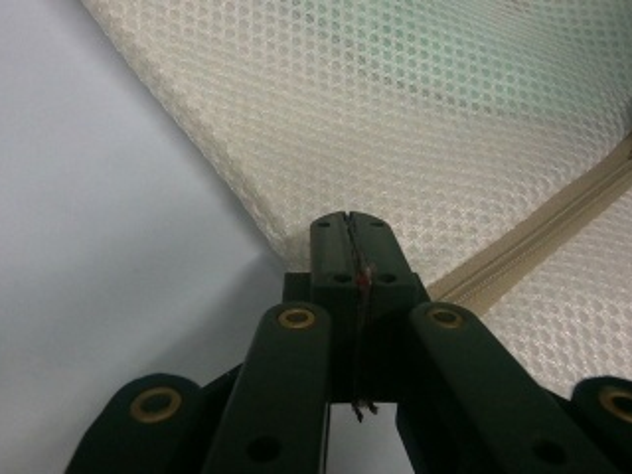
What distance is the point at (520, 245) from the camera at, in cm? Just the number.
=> 12
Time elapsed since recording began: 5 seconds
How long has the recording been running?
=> It has been running for 5 seconds.
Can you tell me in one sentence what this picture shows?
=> A dark gripper with closed jaws is held over a whitish mesh fabric item with a tan zipper, lying on a pale surface.
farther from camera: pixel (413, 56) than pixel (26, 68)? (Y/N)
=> Y
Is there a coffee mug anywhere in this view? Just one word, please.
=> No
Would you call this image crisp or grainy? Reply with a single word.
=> Grainy
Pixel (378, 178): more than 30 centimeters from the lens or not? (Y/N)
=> N
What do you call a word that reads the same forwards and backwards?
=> A palindrome
